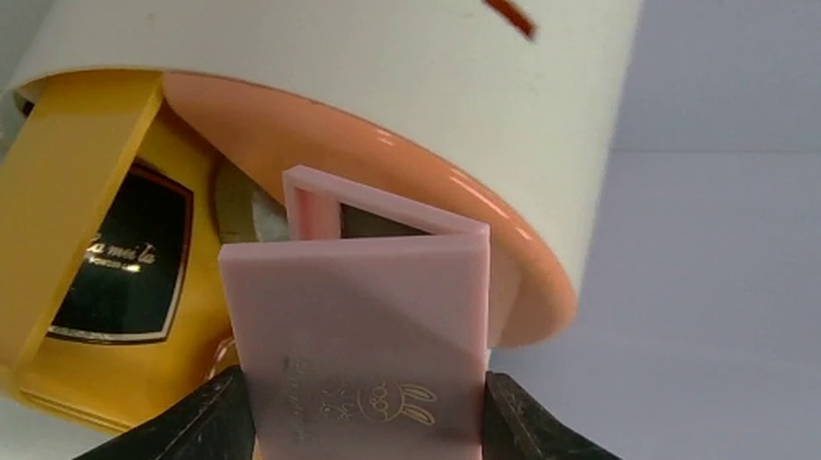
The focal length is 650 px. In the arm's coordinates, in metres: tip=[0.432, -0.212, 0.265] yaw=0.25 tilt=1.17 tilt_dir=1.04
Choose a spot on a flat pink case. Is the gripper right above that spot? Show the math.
Flat pink case: at (371, 375)
Where the gripper would land: (367, 379)
Offset right in the image ≈ -0.008 m
Offset up in the image ≈ 0.004 m
Image right, in the arm's axes = (cos(yaw), sin(yaw)) = (cos(0.25), sin(0.25)) = (0.969, 0.247)
Image up, in the arm's axes = (-sin(yaw), cos(yaw)) = (-0.247, 0.969)
Move = offset right × image right + offset up × image up = -0.008 × (0.969, 0.247) + 0.004 × (-0.247, 0.969) = (-0.009, 0.002) m
New position = tip + move = (0.432, -0.212) + (-0.009, 0.002) = (0.423, -0.210) m
Length of the move = √((-0.009)² + 0.002²) = 0.009 m
Lined up (within 0.02 m)? 0.009 < 0.02, so yes
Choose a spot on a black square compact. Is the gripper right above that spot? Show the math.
Black square compact: at (125, 261)
Where the gripper would land: (367, 379)
Offset right in the image ≈ 0.025 m (measured parallel to the ground, though from here the point appears left of the landing spot)
Offset up in the image ≈ 0.020 m
Image right, in the arm's axes = (cos(yaw), sin(yaw)) = (cos(0.25), sin(0.25)) = (0.969, 0.247)
Image up, in the arm's axes = (-sin(yaw), cos(yaw)) = (-0.247, 0.969)
Move = offset right × image right + offset up × image up = 0.025 × (0.969, 0.247) + 0.020 × (-0.247, 0.969) = (0.019, 0.026) m
New position = tip + move = (0.432, -0.212) + (0.019, 0.026) = (0.451, -0.186) m
Length of the move = √(0.019² + 0.026²) = 0.032 m
Lined up (within 0.02 m)? 0.032 ≥ 0.02, so no
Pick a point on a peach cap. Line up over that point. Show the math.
Peach cap: at (436, 179)
Where the gripper would land: (367, 379)
Offset right in the image ≈ 0.037 m
Offset up in the image ≈ 0.047 m
Image right, in the arm's axes = (cos(yaw), sin(yaw)) = (cos(0.25), sin(0.25)) = (0.969, 0.247)
Image up, in the arm's axes = (-sin(yaw), cos(yaw)) = (-0.247, 0.969)
Move = offset right × image right + offset up × image up = 0.037 × (0.969, 0.247) + 0.047 × (-0.247, 0.969) = (0.024, 0.055) m
New position = tip + move = (0.432, -0.212) + (0.024, 0.055) = (0.456, -0.157) m
Length of the move = √(0.024² + 0.055²) = 0.060 m
Lined up already (within 0.02 m)? 0.060 ≥ 0.02, so no
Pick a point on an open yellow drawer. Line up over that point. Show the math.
Open yellow drawer: at (20, 295)
Where the gripper would land: (367, 379)
Offset right in the image ≈ -0.034 m
Offset up in the image ≈ 0.018 m
Image right, in the arm's axes = (cos(yaw), sin(yaw)) = (cos(0.25), sin(0.25)) = (0.969, 0.247)
Image up, in the arm's axes = (-sin(yaw), cos(yaw)) = (-0.247, 0.969)
Move = offset right × image right + offset up × image up = -0.034 × (0.969, 0.247) + 0.018 × (-0.247, 0.969) = (-0.037, 0.009) m
New position = tip + move = (0.432, -0.212) + (-0.037, 0.009) = (0.395, -0.203) m
Length of the move = √((-0.037)² + 0.009²) = 0.038 m
Lined up already (within 0.02 m)? 0.038 ≥ 0.02, so no
